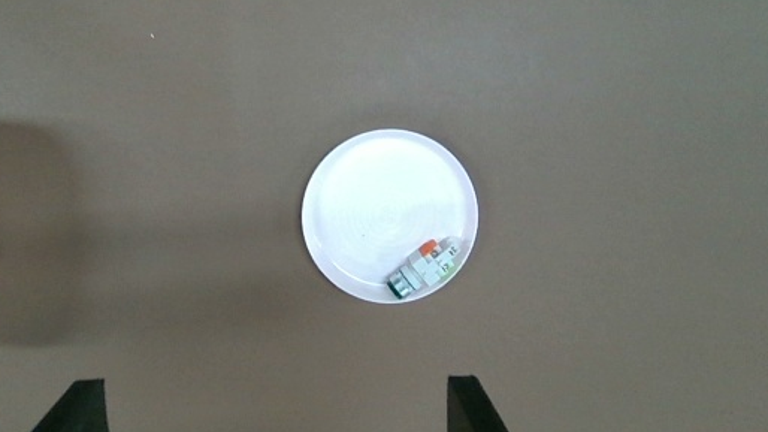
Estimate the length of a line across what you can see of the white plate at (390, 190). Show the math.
True size: about 18.5 cm
Opposite edges: (302, 216), (477, 216)
Size in the image = 477 - 302 = 175 px
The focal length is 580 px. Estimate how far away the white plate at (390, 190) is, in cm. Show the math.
Depth = focal length * true size / size in the image = 580 * 18.5 / 175 = 61.3 cm
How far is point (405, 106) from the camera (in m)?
0.616
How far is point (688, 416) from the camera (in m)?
0.627
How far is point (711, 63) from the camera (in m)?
0.596
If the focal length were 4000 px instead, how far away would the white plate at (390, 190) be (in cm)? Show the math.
Depth = focal length * true size / size in the image = 4000 * 18.5 / 175 = 422.9 cm
